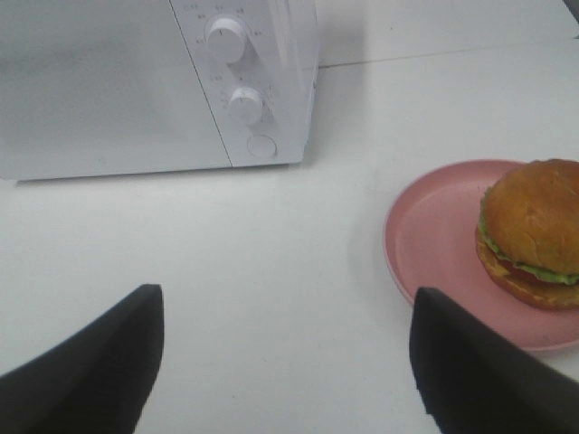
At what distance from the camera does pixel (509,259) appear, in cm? It's about 36.9 centimetres away.
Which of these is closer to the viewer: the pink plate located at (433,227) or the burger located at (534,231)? I'd say the burger.
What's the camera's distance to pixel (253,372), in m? 0.402 metres.
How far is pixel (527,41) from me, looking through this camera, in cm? Close to 65.8 centimetres.
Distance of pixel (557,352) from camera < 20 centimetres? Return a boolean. False
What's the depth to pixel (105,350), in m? Estimated at 0.082 metres.
